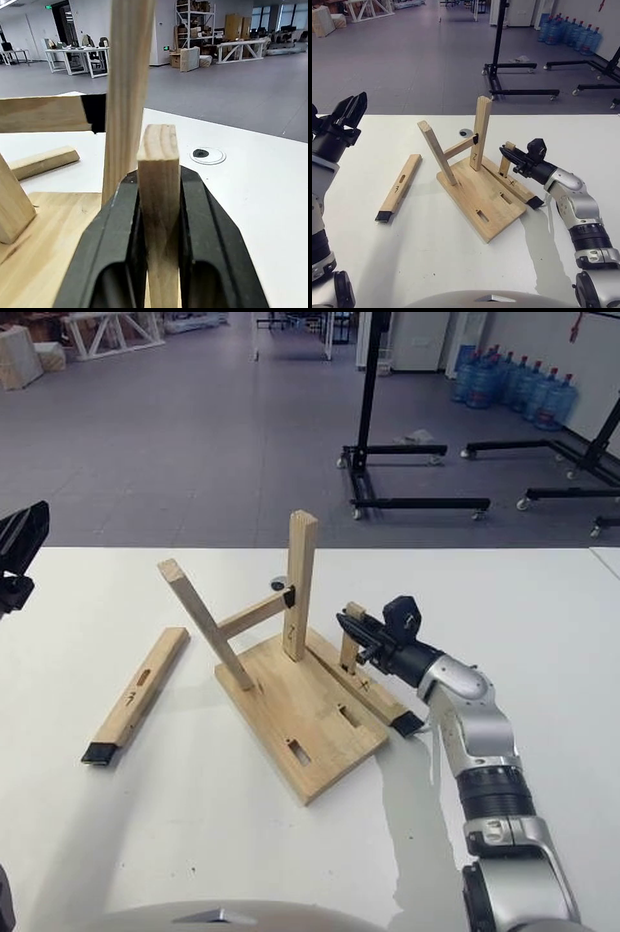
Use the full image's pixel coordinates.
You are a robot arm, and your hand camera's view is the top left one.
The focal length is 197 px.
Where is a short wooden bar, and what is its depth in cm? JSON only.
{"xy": [158, 184], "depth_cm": 6.3}
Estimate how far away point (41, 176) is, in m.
0.287
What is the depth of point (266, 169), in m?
0.277
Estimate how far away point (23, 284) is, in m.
0.152
